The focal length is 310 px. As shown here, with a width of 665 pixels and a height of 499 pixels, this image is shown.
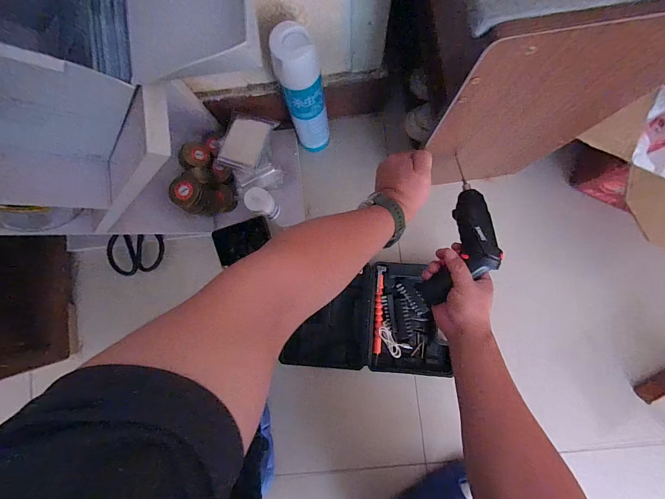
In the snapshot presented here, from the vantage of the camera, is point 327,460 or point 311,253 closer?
point 311,253

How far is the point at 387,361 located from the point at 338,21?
57.8 centimetres

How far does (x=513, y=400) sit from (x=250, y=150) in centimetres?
57.7

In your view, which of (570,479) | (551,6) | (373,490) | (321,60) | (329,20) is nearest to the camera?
(551,6)

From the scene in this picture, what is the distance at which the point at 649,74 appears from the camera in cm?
31.9

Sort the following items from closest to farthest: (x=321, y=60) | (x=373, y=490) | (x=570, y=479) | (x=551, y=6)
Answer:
1. (x=551, y=6)
2. (x=570, y=479)
3. (x=321, y=60)
4. (x=373, y=490)

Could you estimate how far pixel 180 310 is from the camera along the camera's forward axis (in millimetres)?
230

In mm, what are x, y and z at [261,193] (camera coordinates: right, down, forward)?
(-128, -100, 559)

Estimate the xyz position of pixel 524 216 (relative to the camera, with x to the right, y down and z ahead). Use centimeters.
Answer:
(44.9, -7.6, 73.3)

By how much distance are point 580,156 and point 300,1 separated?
57.6 cm

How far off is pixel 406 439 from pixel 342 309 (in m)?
0.292

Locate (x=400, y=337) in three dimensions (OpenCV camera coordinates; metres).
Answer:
(0.134, 0.174, 0.619)

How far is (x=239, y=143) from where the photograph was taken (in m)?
0.598

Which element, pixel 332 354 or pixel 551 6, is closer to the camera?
pixel 551 6

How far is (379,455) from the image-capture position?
630mm

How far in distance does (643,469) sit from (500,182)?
27.94 inches

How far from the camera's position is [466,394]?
391mm

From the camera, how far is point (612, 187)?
588 millimetres

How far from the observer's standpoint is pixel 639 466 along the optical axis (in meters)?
0.701

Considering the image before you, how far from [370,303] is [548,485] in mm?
364

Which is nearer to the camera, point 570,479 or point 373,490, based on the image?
point 570,479

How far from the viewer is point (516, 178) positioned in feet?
2.294

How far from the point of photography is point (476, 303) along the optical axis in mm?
423
